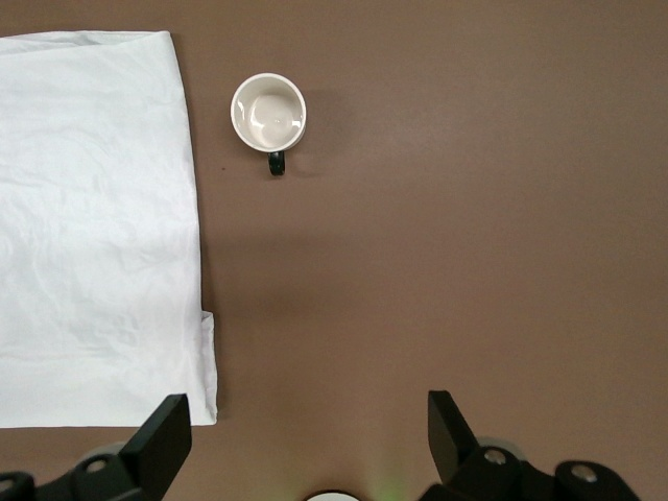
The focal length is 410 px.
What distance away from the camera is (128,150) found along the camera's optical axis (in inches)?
23.37

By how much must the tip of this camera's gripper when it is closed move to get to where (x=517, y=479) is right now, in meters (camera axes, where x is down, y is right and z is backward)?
(-0.005, 0.054, 0.067)

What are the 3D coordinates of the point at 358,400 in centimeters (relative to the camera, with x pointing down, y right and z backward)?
(24.5, 3.6, -66.6)

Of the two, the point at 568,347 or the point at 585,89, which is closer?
the point at 585,89

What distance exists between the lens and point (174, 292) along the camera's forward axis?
2.041ft

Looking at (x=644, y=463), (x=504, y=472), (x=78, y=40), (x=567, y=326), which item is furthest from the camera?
(x=644, y=463)

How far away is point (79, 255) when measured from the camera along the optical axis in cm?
61.8

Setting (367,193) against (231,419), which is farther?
(231,419)

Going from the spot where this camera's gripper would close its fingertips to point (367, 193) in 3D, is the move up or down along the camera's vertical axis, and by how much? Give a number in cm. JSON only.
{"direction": "up", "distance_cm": 14.7}

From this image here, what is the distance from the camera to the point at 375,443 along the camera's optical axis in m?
0.68

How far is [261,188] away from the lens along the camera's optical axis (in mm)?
608

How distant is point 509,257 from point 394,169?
224mm

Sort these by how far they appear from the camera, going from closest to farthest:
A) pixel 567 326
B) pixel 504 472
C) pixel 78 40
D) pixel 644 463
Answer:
pixel 504 472 → pixel 78 40 → pixel 567 326 → pixel 644 463

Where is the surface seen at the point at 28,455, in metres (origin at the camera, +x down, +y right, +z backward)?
(0.347, -0.526, -0.685)

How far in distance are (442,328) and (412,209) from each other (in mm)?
196

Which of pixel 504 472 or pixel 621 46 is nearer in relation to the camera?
pixel 504 472

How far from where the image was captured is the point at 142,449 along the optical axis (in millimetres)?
113

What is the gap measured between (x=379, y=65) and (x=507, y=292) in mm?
394

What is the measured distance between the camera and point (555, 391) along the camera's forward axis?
65.8cm

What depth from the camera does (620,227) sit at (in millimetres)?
609

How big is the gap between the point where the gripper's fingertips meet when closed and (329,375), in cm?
51.5

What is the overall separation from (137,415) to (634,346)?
32.02 inches

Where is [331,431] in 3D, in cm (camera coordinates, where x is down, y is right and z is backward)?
(30.2, -0.9, -67.7)

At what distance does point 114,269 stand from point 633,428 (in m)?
0.88

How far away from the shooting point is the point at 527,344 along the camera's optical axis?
64.5 centimetres

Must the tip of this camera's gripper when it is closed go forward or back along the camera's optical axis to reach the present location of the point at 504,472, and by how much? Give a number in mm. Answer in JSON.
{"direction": "back", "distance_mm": 66}

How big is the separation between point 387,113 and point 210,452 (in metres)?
0.63
